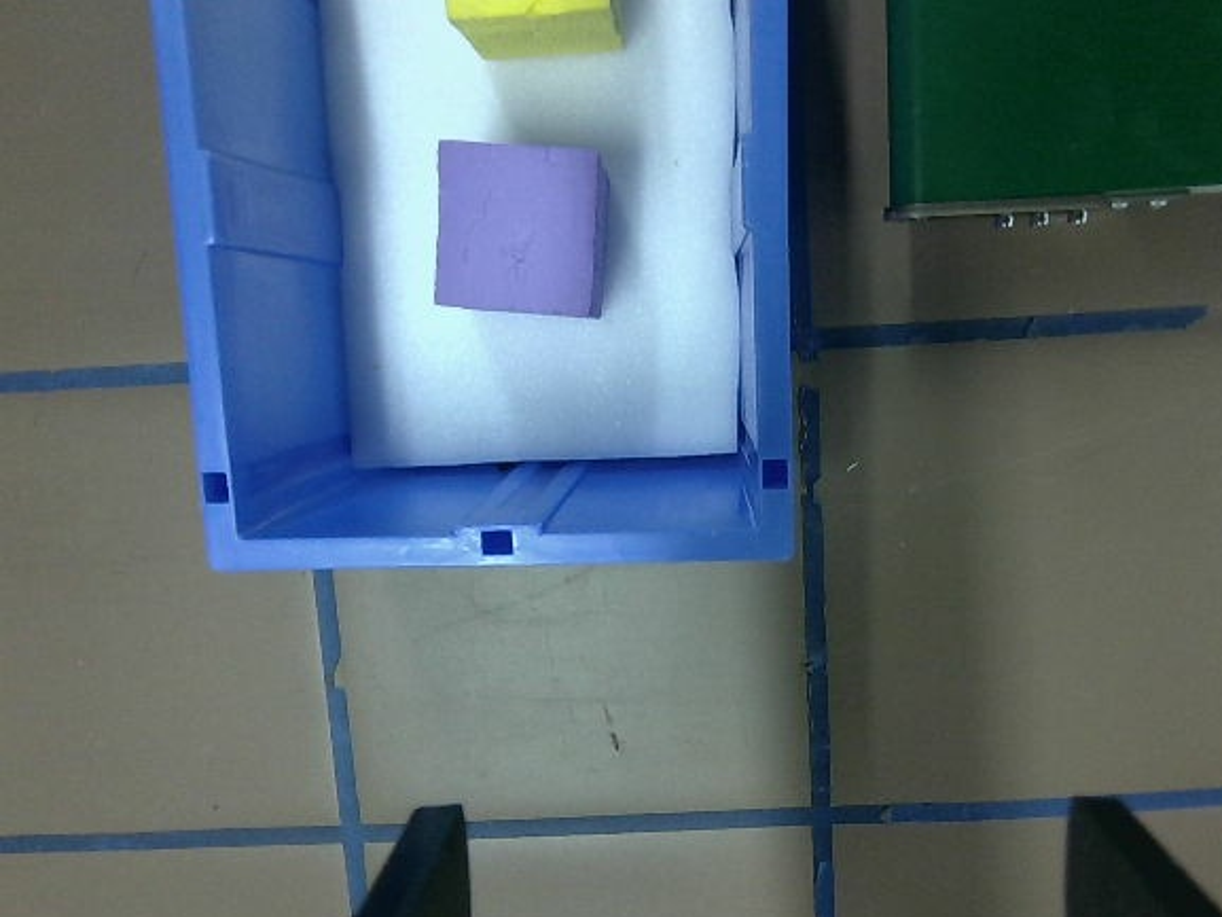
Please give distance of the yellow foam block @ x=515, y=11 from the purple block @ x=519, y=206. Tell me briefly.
About 72 mm apart.

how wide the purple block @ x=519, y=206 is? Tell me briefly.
Maybe 61 mm.

